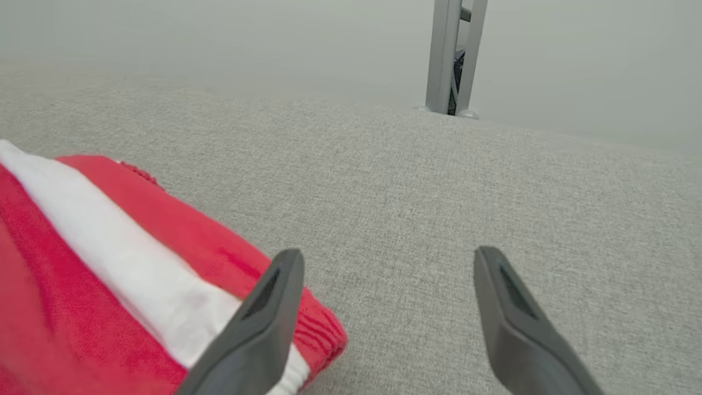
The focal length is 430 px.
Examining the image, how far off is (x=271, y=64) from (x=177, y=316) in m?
0.612

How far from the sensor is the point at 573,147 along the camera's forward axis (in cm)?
32.0

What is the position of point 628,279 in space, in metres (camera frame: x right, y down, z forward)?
(0.135, 0.040, 0.197)

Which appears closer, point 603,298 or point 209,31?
point 603,298

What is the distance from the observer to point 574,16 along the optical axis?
1.724 feet

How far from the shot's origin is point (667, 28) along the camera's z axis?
0.492 m

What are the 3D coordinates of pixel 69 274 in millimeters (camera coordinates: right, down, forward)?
(-98, 27, 153)

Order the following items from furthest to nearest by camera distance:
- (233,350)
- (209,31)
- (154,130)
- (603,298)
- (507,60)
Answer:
(209,31)
(507,60)
(154,130)
(603,298)
(233,350)

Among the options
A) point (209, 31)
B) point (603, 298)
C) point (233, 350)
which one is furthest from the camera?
point (209, 31)

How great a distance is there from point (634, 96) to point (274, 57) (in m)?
0.518

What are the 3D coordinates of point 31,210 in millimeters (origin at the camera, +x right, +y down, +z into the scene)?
(-123, 5, 172)

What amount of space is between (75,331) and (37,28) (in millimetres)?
873

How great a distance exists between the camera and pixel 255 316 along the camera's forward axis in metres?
0.085

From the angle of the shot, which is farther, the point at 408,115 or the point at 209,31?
the point at 209,31

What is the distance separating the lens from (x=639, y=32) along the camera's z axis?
50.5 centimetres

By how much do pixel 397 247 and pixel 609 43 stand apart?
0.487 meters

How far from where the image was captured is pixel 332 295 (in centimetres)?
18.8

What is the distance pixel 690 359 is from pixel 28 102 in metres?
0.468

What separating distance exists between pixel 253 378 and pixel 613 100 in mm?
627

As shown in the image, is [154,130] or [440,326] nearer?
[440,326]

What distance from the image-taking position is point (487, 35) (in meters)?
0.579

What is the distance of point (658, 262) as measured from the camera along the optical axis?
0.678ft

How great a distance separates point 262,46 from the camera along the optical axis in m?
0.683
